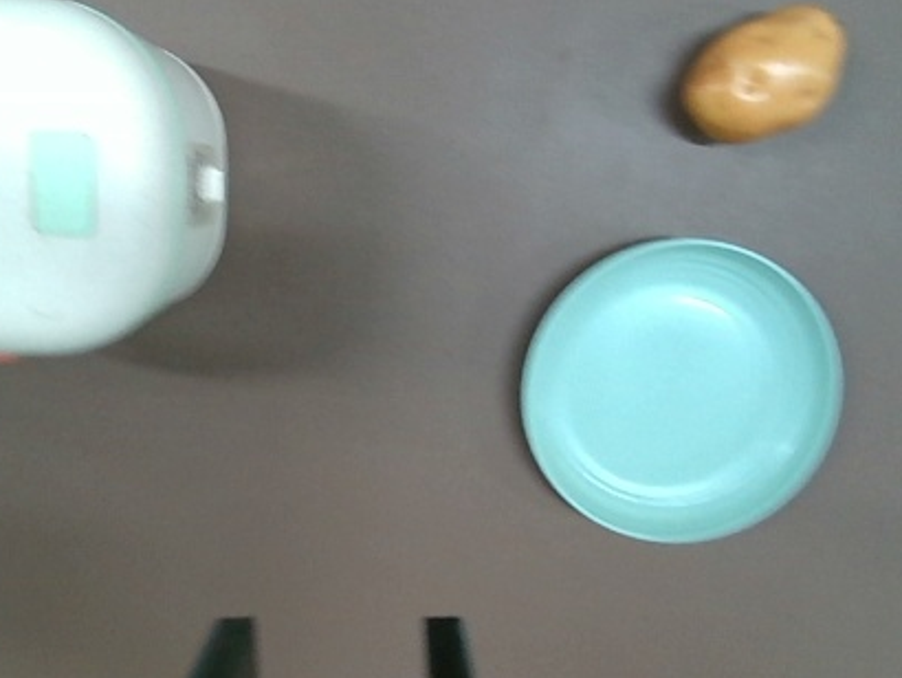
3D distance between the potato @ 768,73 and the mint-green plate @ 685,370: 0.19 meters
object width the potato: 0.07 meters
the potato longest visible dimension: 0.09 meters
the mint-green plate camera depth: 0.55 meters
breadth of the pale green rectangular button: 0.03 meters
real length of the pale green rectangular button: 0.04 meters
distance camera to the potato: 0.47 meters
